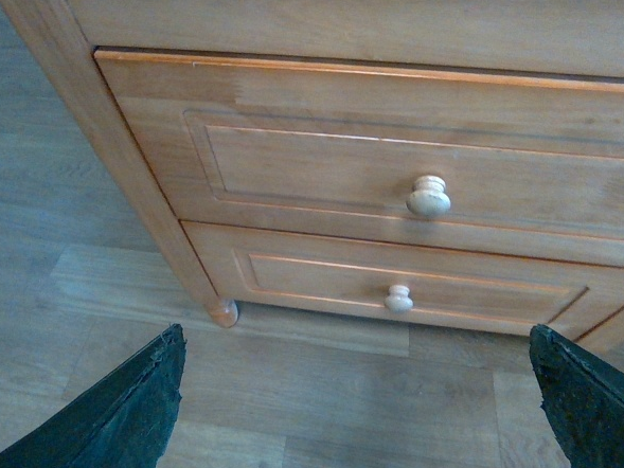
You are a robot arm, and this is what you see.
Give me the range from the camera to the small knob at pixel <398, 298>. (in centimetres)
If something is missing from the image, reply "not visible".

35.7 centimetres.

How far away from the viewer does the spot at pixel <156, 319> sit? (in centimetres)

56.6 centimetres.

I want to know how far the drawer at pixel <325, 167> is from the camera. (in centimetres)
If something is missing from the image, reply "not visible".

25.7 centimetres.

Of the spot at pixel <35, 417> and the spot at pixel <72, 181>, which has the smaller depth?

The spot at pixel <35, 417>.

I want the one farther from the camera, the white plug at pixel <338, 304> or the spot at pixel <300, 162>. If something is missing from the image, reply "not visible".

not visible

